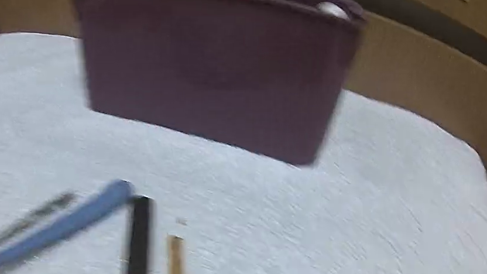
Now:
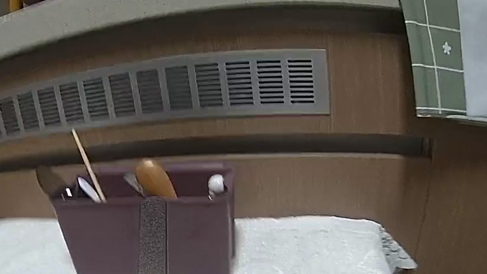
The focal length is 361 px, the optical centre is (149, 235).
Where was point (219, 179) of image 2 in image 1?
[334, 9]
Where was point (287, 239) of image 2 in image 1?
[386, 129]
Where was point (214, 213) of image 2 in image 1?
[340, 45]
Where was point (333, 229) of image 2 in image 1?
[437, 139]
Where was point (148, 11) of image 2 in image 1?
out of view
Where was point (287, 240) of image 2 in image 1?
[385, 129]
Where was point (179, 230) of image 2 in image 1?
[276, 56]
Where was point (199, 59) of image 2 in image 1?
out of view
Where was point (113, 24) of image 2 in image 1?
out of view
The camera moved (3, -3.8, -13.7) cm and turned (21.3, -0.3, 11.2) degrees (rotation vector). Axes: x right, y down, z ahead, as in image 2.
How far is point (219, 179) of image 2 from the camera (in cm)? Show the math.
Match in image 1: (334, 9)
Lens distortion: too large to triangulate
Depth ≈ 36.4 cm
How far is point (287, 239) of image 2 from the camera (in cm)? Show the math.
Match in image 1: (386, 129)
Lens distortion: too large to triangulate
Depth ≈ 41.7 cm
